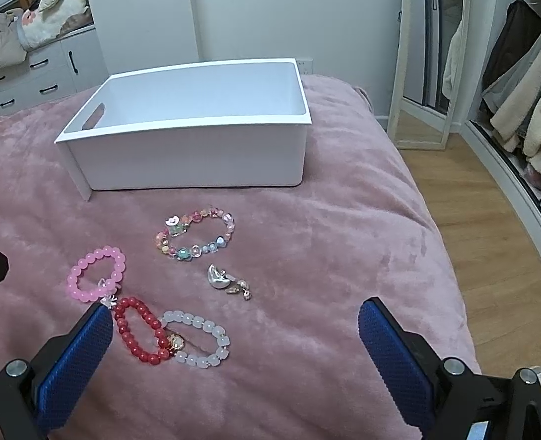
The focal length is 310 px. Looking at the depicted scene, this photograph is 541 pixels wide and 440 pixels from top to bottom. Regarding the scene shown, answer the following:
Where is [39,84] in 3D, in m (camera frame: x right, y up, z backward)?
(-1.265, 0.767, -1.214)

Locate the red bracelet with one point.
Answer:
(137, 331)

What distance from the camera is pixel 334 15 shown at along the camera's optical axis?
3.421 feet

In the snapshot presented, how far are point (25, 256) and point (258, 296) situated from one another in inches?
11.88

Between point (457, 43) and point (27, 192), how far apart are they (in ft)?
6.909

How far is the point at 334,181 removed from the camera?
35.2 centimetres

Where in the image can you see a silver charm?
(219, 276)

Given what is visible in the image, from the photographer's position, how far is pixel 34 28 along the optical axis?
955 mm

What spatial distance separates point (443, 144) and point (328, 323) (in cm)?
148.1

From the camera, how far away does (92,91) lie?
57.1 centimetres

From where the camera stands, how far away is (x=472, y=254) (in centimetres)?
98.0

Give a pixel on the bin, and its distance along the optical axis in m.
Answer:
(186, 143), 0.307 m

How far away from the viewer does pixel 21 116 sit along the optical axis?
21.51 inches

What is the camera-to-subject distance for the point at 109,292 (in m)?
0.276

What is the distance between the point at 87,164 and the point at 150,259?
153 millimetres

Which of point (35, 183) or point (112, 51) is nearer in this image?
point (35, 183)

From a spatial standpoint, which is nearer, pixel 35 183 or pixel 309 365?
pixel 309 365

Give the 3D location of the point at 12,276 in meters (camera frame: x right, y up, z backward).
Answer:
(-0.317, -0.074, -0.273)

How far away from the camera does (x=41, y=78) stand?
119.3 cm
